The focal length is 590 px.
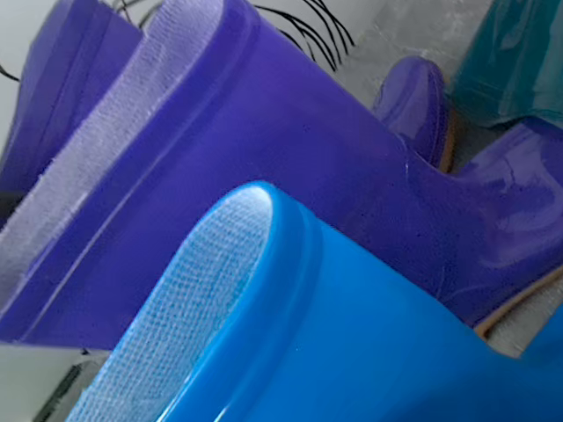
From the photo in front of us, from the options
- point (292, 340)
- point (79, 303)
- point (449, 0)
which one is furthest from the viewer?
point (449, 0)

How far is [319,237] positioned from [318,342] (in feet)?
0.087

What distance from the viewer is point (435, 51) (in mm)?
538

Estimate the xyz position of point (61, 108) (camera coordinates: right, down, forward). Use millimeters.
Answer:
(-97, -46, 326)

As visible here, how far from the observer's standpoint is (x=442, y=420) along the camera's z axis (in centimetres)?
20.9

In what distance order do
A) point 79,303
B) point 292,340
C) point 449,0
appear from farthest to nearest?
point 449,0
point 79,303
point 292,340

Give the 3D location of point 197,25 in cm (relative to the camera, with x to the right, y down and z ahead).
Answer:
(-2.7, -6.4, 23.6)

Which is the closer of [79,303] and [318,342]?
[318,342]

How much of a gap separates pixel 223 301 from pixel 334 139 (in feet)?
0.430

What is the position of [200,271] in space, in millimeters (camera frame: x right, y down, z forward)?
(-19, 15, 171)

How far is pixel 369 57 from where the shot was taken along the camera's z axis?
2.002 ft

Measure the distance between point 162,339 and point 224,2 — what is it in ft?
0.385

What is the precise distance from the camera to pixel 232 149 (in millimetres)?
250

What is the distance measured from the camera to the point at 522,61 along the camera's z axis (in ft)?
1.277

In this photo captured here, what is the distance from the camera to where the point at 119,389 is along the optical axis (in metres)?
0.181

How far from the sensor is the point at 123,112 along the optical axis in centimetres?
25.1

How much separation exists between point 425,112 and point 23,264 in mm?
259

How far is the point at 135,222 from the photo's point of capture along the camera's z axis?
25.5 cm

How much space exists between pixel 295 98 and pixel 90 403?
127 mm

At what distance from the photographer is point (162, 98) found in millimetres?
236

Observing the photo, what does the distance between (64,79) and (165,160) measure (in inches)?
4.19

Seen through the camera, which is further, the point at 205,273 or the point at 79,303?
the point at 79,303

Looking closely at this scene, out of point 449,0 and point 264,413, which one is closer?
point 264,413
